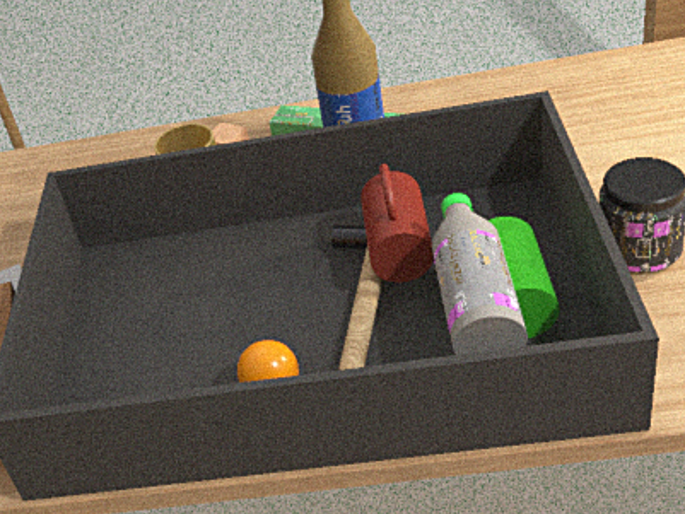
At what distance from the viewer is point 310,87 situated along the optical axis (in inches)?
106.17

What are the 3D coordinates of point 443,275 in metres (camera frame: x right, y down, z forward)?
(0.095, 0.018, 0.974)

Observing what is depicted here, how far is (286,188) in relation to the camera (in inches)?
48.04

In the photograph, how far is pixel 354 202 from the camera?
1.242 metres

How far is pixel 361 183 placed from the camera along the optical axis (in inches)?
48.19

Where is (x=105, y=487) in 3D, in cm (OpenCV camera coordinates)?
(-23.2, 22.6, 95.5)

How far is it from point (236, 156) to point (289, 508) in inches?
28.93

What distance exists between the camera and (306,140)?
46.36 inches

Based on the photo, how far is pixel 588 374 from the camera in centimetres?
89.2

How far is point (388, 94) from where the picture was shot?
143.8cm

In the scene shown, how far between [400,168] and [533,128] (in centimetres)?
15.9

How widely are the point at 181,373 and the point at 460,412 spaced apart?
1.041 ft

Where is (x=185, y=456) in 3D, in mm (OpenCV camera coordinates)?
(-148, 189, 932)

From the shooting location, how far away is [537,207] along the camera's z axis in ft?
3.939

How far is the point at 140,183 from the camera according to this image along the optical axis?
3.931 feet
